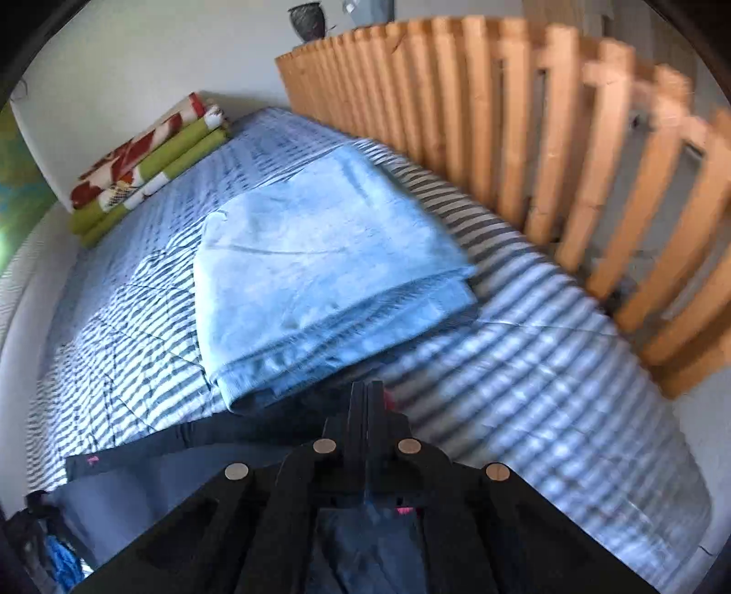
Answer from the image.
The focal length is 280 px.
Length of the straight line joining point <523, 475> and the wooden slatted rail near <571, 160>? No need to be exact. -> 30 cm
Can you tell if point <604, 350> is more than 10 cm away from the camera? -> Yep
